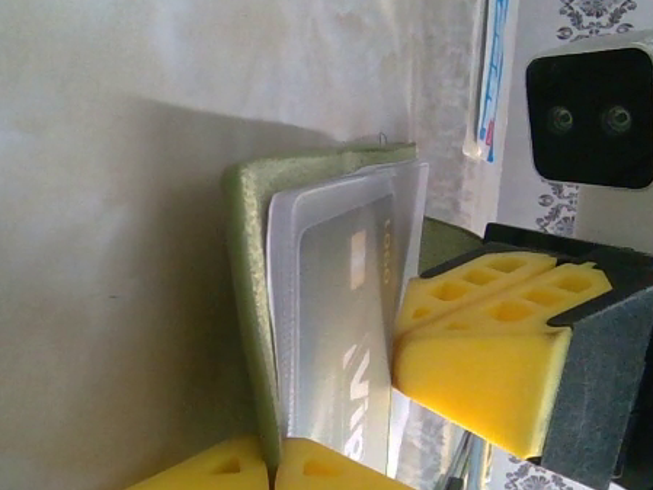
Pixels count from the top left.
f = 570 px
Give me the range from the camera to the surface at [73, 217]. Reply in plain English.
The surface at [73, 217] sits 6.6 cm from the camera.
Which has the larger depth value, the surface at [127, 102] or the surface at [207, 239]? Reply in plain English.
Between the surface at [127, 102] and the surface at [207, 239], the greater distance from the camera belongs to the surface at [207, 239].
Which object, the surface at [290, 339] or the surface at [37, 117], has more distance to the camera? Reply in plain English.
Out of the surface at [290, 339] and the surface at [37, 117], the one further from the camera is the surface at [290, 339].
Please report the distance between the lens and the surface at [195, 306]. Reply in plain English.
In camera coordinates, the surface at [195, 306] has a depth of 9.3 cm.
distance camera the surface at [485, 166]
Reply in plain English.
From the look of it, the surface at [485, 166] is 44.7 cm from the camera.
